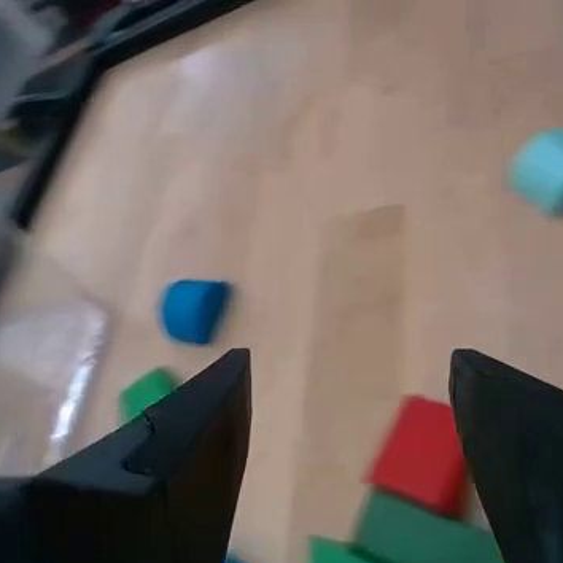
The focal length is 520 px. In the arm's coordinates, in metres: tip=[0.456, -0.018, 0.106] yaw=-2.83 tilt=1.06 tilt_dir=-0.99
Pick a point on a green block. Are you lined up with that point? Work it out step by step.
Green block: pixel (401, 533)
Where the gripper would land if it went straight down: (444, 489)
Offset right in the picture ≈ -0.019 m
Offset up in the picture ≈ -0.011 m
Picture right, in the arm's axes = (cos(yaw), sin(yaw)) = (cos(-2.83), sin(-2.83)) = (-0.952, -0.307)
Picture up, in the arm's axes = (-sin(yaw), cos(yaw)) = (0.307, -0.952)
Move = offset right * picture right + offset up * picture up = -0.019 * (-0.952, -0.307) + (-0.011) * (0.307, -0.952) = (0.015, 0.016) m
Goal = tip + move = (0.456, -0.018) + (0.015, 0.016) = (0.471, -0.002) m
Distance to move = sqrt(0.015^2 + 0.016^2) = 0.022 m
Lined up (within 0.02 m)? 0.022 >= 0.02, so no
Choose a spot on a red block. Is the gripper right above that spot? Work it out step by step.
Red block: pixel (425, 454)
Where the gripper would land if it went straight down: (444, 489)
Offset right in the picture ≈ -0.005 m
Offset up in the picture ≈ 0.013 m
Picture right, in the arm's axes = (cos(yaw), sin(yaw)) = (cos(-2.83), sin(-2.83)) = (-0.952, -0.307)
Picture up, in the arm's axes = (-sin(yaw), cos(yaw)) = (0.307, -0.952)
Move = offset right * picture right + offset up * picture up = -0.005 * (-0.952, -0.307) + 0.013 * (0.307, -0.952) = (0.009, -0.011) m
Goal = tip + move = (0.456, -0.018) + (0.009, -0.011) = (0.465, -0.029) m
Distance to move = sqrt(0.009^2 + (-0.011)^2) = 0.014 m
Lined up (within 0.02 m)? 0.014 < 0.02, so yes
